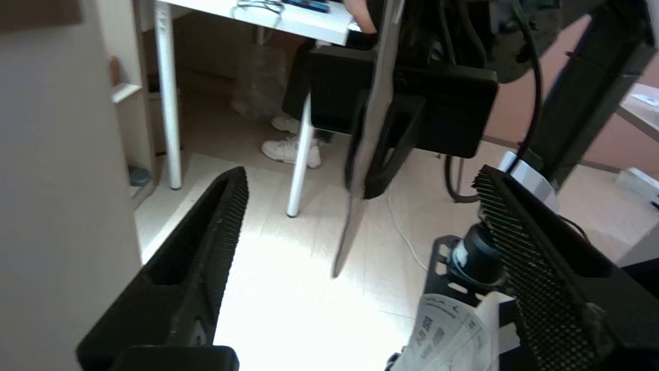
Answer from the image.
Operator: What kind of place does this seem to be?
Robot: An indoor workspace with desks and robot equipment
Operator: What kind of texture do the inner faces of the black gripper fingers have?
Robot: A fine, bumpy grid-like texture
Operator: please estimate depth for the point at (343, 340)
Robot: roughly 41.3 inches
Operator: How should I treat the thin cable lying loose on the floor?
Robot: Avoid stepping on or tugging it, and move it aside gently if it's in the way.
